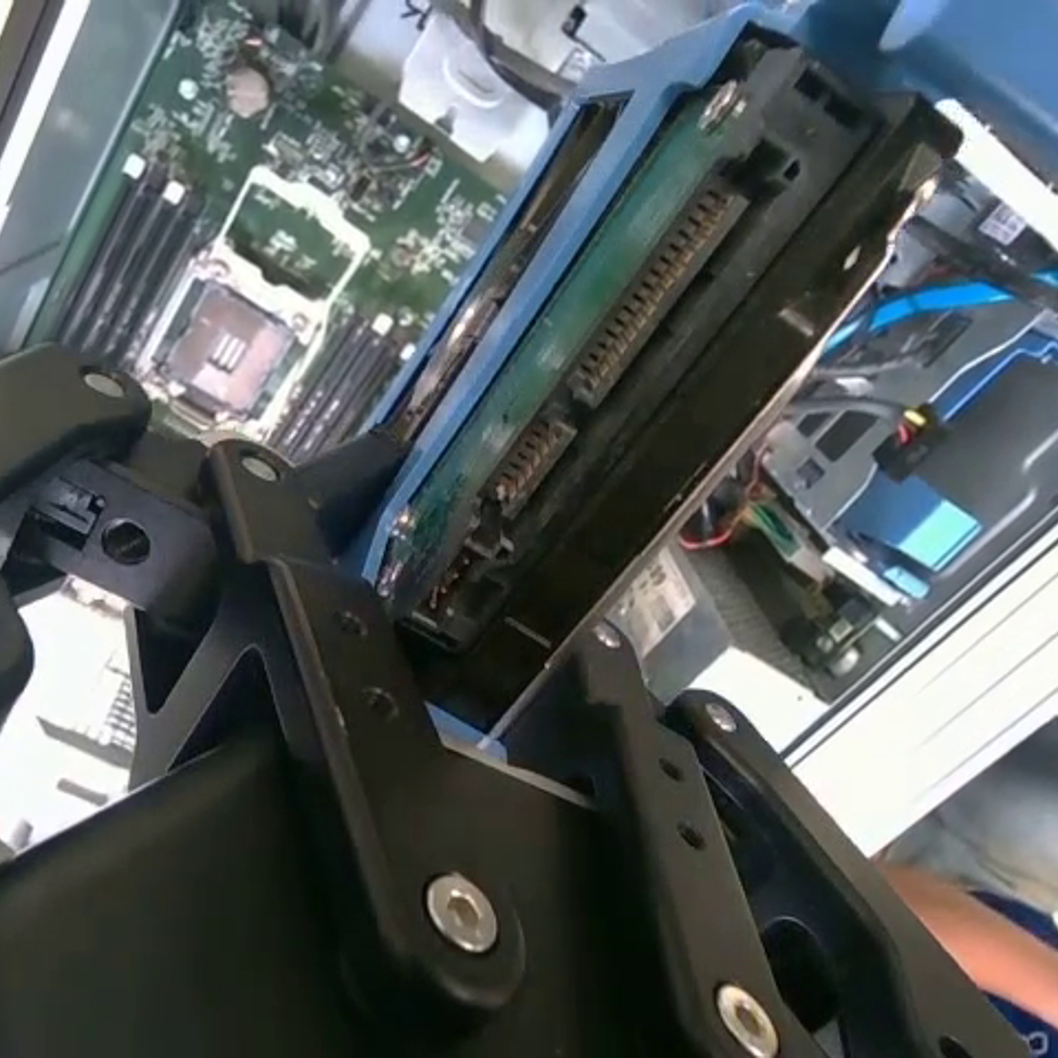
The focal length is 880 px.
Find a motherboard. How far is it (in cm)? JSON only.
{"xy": [276, 230], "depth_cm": 44.0}
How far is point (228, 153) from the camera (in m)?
0.425
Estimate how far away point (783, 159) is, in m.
0.096
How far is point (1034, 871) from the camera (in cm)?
111.7
